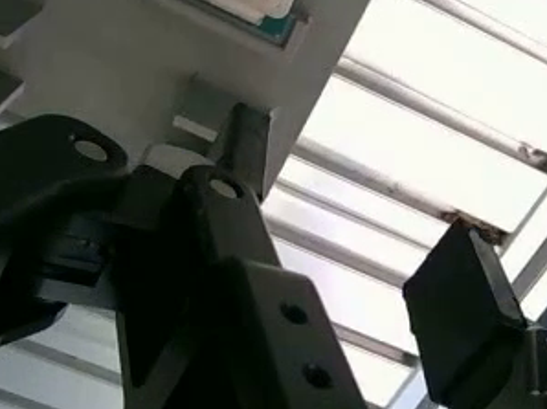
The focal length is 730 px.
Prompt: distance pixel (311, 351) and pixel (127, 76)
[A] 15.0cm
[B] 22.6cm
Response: B

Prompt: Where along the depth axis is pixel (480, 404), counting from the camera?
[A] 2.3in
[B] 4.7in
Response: B

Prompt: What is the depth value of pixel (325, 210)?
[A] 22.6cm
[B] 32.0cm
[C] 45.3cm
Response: B

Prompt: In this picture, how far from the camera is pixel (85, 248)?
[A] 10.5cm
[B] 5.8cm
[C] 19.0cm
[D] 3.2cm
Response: A

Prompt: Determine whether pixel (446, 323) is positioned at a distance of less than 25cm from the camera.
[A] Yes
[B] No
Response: A

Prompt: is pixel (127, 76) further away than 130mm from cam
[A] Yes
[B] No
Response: A

